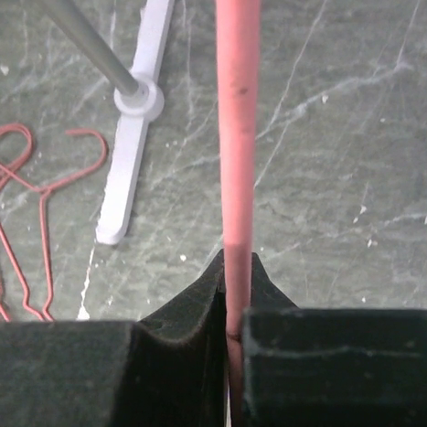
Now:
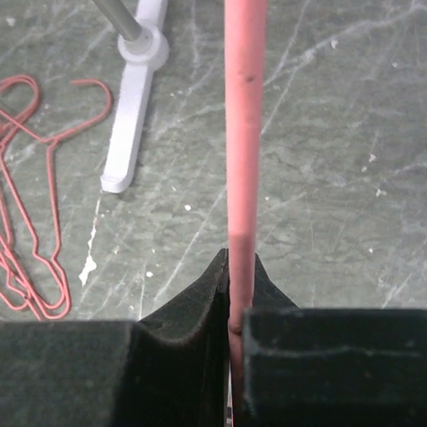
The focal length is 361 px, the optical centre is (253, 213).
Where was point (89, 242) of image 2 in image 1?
[82, 293]
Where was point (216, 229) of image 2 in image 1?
hidden
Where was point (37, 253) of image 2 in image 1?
[27, 304]
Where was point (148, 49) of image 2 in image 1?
[144, 103]
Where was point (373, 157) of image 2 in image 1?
[364, 209]
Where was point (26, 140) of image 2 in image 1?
[19, 189]
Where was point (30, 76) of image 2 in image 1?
[23, 124]
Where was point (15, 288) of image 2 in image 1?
hidden
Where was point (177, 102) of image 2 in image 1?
[172, 153]
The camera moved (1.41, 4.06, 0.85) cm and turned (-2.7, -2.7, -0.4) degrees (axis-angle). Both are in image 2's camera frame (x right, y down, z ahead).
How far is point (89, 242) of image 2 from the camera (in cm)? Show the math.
Same point in image 1: (82, 293)
Lens distortion: small
With the camera's turn undone = (82, 293) rotated by (2.7, 2.7, 0.4) degrees = (103, 273)
Shift in y = 273 - 242 = 31 px
Pixels from centre = 273 - 213 = 60 px
Depth = (focal length * move down - pixels from centre * move ahead) / shift = (361 * 4.06 - 60 * 0.85) / 31 = (1465.66 - 51) / 31 = 1414.66 / 31 = 45.6 cm
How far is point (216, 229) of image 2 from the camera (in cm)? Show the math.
Same point in image 1: hidden, so can't triangulate
Depth ≈ 43.6 cm
